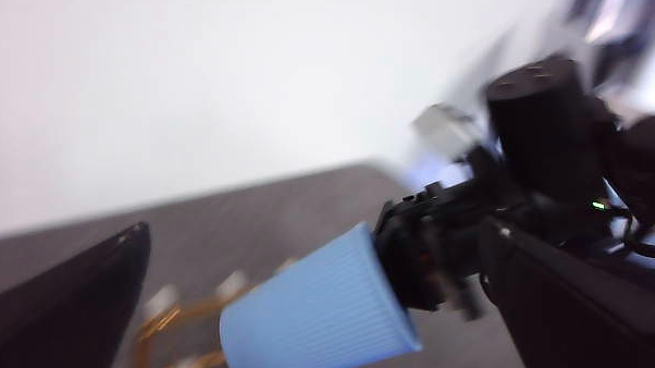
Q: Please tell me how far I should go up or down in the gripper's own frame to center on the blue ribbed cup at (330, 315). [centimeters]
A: down 14.0
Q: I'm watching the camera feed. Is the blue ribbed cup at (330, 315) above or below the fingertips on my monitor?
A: below
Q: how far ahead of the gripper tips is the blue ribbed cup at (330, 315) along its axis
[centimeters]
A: 13.4
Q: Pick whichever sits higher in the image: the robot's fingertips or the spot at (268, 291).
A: the robot's fingertips
